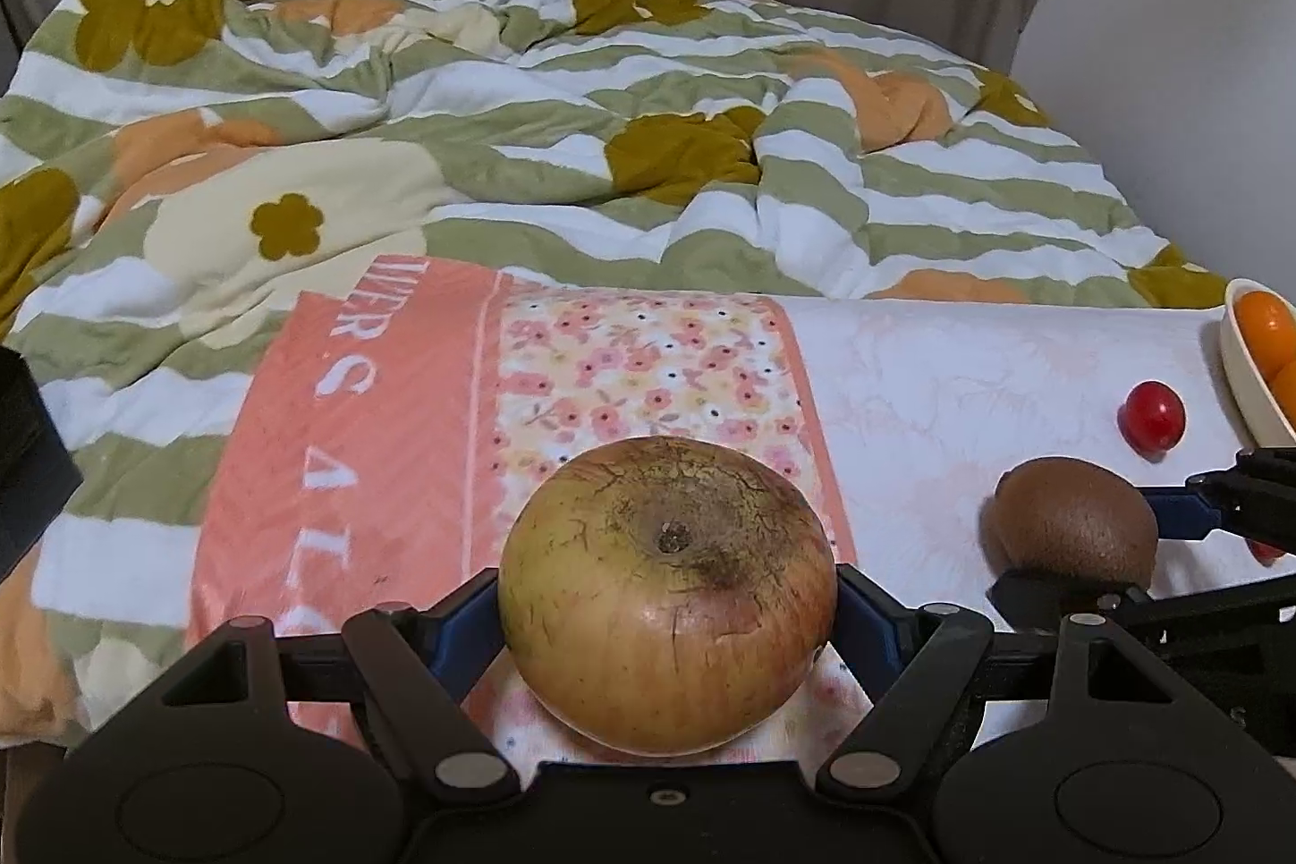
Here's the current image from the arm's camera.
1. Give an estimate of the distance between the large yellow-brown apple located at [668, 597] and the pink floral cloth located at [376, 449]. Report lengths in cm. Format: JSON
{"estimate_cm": 11.8}
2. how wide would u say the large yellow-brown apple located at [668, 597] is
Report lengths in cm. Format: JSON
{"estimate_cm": 6.3}
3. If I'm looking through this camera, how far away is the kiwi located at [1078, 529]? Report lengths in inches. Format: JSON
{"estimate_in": 6.8}
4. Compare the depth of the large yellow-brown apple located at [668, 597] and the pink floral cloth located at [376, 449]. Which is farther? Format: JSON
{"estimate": "pink floral cloth"}
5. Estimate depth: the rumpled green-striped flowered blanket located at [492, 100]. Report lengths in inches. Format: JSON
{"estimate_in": 25.2}
